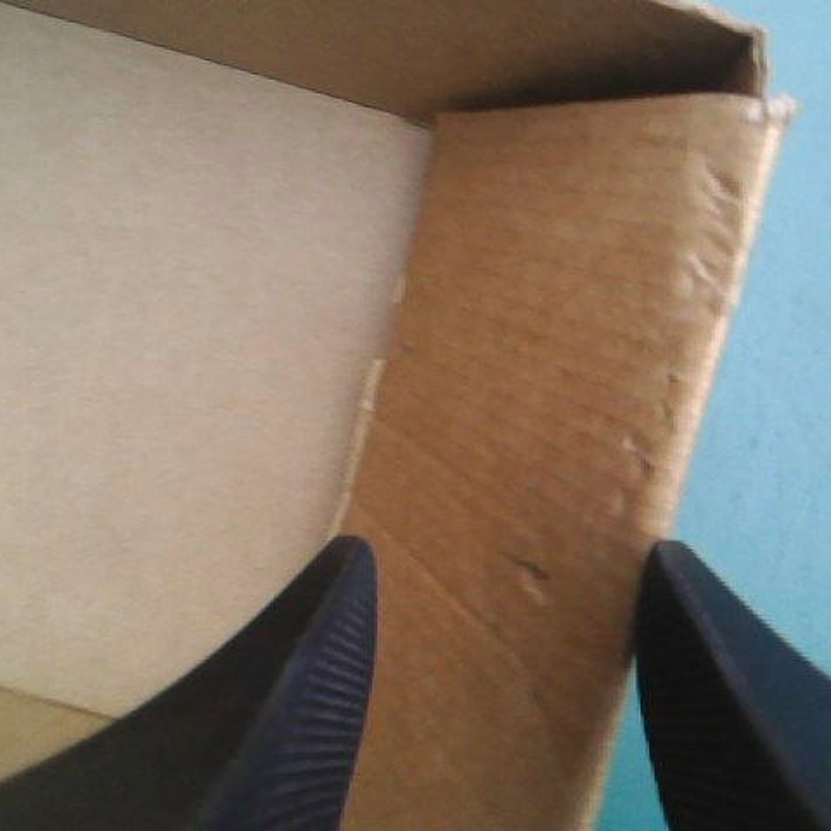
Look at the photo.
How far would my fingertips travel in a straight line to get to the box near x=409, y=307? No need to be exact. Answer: 0.09 metres in a straight line.
